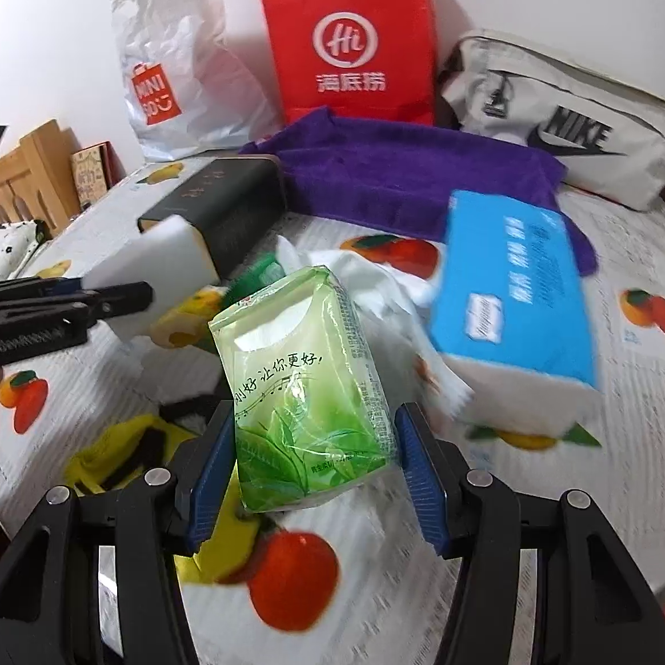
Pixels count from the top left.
**Question:** Stretching a string straight from the camera to each, which of the green tissue pack or the Nike pouch needs more string?
**Answer:** the Nike pouch

**Question:** If someone looks at a mirrored copy of this photo, which side, right or left, should they search for the Nike pouch?
**Answer:** left

**Question:** From the camera's viewpoint, on which side of the Nike pouch is the green tissue pack located: left or right?
**Answer:** left

**Question:** Which side of centre would the tissue box located at (509, 319) appear on in a copy of this photo wrongly mirrored left-to-right twice, left or right?
**Answer:** right

